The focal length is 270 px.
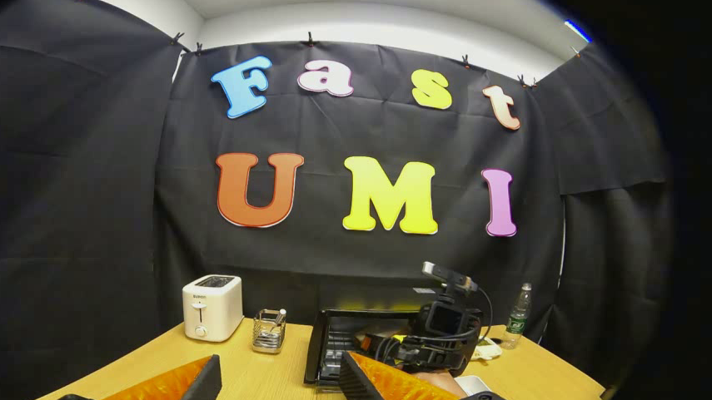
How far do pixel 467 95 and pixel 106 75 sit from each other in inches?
56.51

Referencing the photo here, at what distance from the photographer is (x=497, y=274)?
2.903 feet

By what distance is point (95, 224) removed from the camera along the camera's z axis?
48.9cm

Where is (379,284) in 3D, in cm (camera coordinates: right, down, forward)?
(8.5, 30.4, 82.0)

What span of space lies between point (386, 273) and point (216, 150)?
2.555 feet

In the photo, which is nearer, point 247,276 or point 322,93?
point 247,276

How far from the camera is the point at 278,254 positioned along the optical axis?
798 mm

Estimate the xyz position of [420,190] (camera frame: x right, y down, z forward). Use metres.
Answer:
(0.234, -0.043, 0.947)

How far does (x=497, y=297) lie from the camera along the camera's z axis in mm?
866

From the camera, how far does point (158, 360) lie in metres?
0.327

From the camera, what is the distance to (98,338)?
0.406 metres

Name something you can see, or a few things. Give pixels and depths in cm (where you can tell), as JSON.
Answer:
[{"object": "plastic bottle", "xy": [518, 317]}, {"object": "small clear holder", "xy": [270, 331]}, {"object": "white toaster", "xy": [211, 308], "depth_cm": 47.8}, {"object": "black electric oven", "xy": [341, 338]}]

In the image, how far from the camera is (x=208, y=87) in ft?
2.993

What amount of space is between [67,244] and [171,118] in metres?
0.644

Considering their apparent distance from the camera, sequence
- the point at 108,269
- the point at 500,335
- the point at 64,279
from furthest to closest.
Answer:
the point at 500,335
the point at 108,269
the point at 64,279

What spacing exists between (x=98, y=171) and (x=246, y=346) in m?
0.723

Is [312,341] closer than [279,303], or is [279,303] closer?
[312,341]

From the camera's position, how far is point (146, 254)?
0.659m
